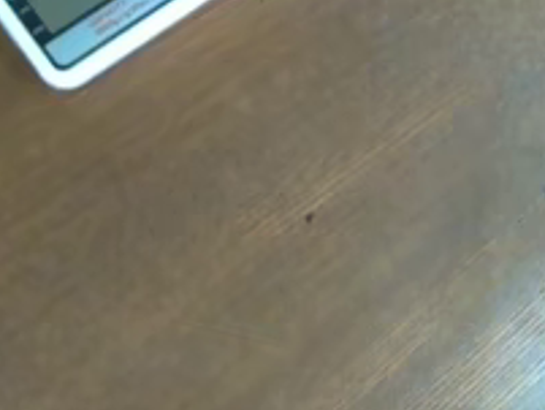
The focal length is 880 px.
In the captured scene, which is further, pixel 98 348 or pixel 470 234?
pixel 470 234

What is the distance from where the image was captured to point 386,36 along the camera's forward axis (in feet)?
1.383

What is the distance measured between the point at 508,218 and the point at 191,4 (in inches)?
7.03

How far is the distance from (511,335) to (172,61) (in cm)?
19.9

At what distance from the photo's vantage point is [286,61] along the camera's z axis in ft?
1.347

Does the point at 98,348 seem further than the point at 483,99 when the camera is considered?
No

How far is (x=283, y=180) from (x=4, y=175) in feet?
0.401

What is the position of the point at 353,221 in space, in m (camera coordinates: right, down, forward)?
(0.037, 0.007, 0.403)

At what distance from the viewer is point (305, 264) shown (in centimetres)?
39.6

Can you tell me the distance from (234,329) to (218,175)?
6.8 centimetres

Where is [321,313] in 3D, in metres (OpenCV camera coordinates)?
(0.022, 0.047, 0.393)

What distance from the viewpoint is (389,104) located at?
416 mm

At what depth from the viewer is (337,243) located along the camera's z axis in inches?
15.76

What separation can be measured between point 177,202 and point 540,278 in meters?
0.172

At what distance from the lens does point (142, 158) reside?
391 millimetres

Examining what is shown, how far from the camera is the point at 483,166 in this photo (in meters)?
0.419

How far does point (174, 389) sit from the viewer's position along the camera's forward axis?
378 mm

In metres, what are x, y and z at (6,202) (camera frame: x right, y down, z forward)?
(-0.113, -0.002, 0.379)

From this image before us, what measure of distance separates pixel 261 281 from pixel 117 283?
0.203 ft

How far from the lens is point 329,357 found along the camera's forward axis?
1.283 ft
